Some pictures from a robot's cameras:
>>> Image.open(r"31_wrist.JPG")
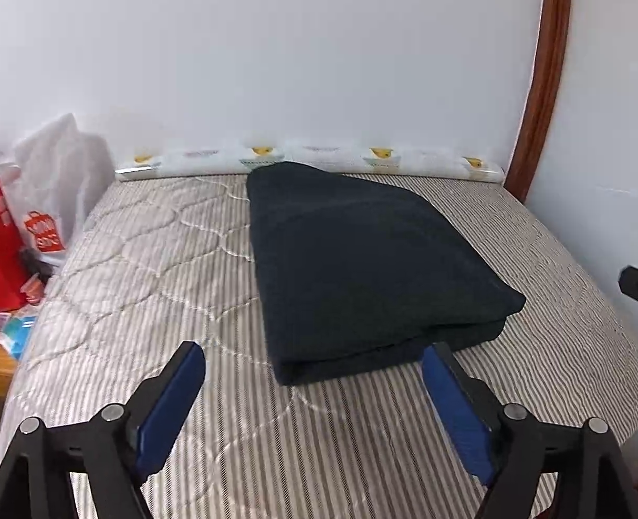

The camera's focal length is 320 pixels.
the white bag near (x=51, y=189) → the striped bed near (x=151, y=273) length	33cm
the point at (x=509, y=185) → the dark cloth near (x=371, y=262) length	64cm
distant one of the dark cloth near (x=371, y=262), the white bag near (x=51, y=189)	the white bag
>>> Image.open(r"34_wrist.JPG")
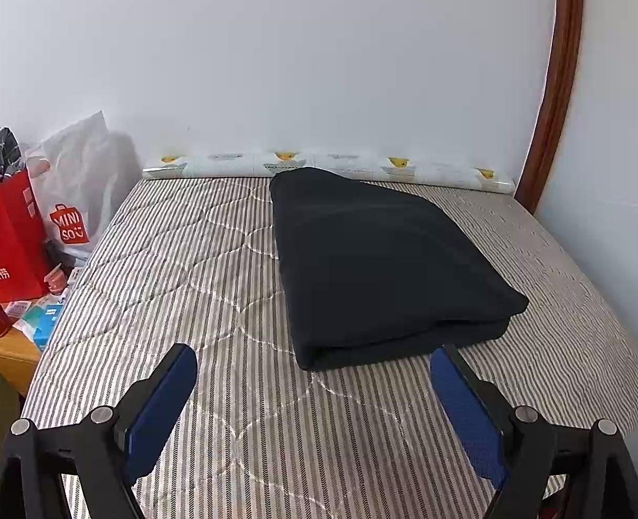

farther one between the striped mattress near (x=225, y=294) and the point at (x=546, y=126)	the point at (x=546, y=126)
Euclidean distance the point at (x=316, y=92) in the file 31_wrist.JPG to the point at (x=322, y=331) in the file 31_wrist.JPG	49cm
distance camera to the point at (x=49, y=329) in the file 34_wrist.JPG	40cm
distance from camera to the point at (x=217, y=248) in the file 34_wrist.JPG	44cm
